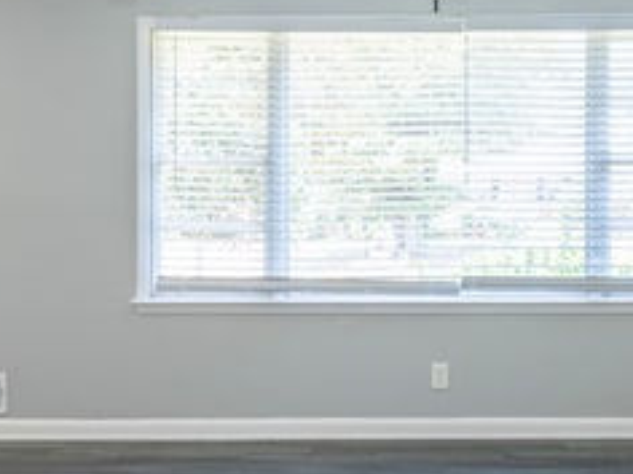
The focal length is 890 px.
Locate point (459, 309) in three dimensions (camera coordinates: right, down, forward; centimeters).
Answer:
(73, 36, 448)

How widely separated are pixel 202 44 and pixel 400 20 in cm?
103

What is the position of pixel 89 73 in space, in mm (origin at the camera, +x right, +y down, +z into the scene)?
(-1137, -847, 4637)

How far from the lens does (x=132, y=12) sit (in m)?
4.59

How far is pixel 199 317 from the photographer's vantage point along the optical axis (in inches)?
184

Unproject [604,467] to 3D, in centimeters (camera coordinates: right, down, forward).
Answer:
(131, 104, 400)

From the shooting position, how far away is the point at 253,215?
4661 mm

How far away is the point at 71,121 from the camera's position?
184 inches

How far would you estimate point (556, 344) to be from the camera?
4433 mm

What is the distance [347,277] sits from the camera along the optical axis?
460cm

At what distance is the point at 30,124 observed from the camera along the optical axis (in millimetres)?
4694

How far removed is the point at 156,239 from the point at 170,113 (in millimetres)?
653

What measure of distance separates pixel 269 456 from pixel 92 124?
1873mm

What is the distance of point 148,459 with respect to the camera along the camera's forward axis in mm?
4412

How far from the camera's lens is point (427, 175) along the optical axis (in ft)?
14.7

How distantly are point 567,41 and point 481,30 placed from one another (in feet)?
1.45

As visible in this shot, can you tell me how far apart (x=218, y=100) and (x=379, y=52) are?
866 millimetres

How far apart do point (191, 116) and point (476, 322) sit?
1.80 metres
